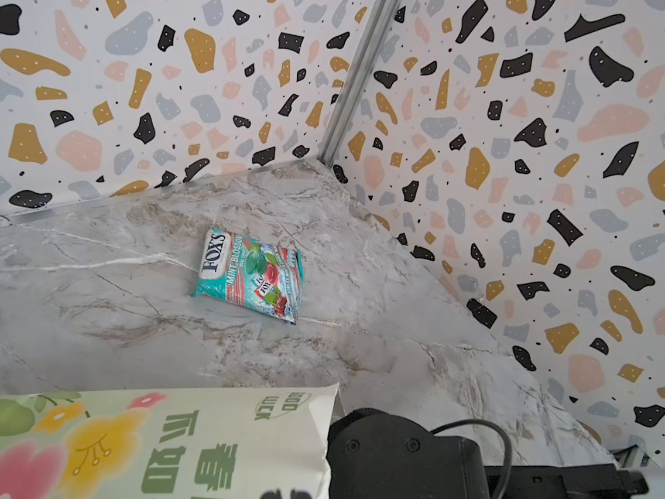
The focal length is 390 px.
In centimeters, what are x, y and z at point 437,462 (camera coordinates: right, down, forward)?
(4.4, 8.5, 16.4)

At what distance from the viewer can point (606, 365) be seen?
653 millimetres

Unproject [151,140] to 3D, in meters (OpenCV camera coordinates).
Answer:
(-0.273, -0.148, 0.581)

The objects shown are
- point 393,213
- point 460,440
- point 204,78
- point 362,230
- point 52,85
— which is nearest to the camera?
point 460,440

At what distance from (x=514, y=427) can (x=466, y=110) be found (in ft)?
1.54

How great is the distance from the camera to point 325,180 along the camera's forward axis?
810 mm

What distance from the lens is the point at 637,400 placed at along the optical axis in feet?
2.08

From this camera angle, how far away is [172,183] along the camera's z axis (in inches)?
25.67

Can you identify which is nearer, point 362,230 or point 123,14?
point 123,14

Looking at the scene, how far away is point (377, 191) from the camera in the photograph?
85.0 cm

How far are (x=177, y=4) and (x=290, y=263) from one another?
0.33 metres

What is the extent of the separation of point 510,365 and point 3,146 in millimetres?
760

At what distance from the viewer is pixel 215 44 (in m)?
0.56

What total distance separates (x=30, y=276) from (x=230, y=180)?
0.34 m

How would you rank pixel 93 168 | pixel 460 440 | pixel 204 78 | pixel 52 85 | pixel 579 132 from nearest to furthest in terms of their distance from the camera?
pixel 460 440 → pixel 52 85 → pixel 93 168 → pixel 204 78 → pixel 579 132

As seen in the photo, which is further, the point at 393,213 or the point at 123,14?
the point at 393,213

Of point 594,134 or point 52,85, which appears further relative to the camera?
point 594,134

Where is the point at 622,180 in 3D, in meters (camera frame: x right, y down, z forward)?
(0.392, -0.084, 0.599)

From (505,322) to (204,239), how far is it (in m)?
0.54

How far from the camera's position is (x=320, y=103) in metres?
0.80

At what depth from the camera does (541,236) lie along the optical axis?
0.67 meters

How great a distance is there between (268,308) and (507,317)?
45.9 centimetres

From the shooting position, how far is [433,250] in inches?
31.38
